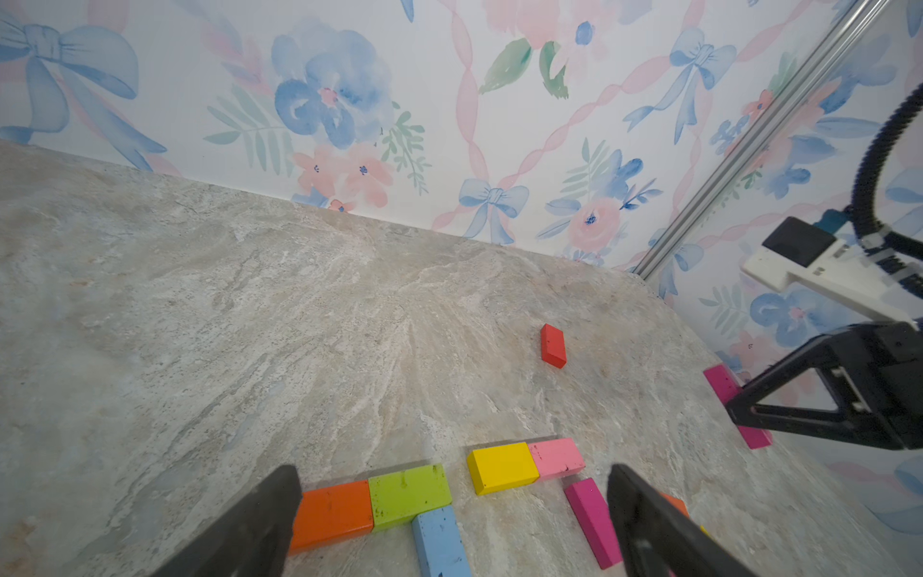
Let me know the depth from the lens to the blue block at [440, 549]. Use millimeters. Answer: 213 mm
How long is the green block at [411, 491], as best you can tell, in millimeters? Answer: 56 mm
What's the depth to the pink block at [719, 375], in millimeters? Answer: 261 mm
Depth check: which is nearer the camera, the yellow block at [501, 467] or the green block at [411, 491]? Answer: the green block
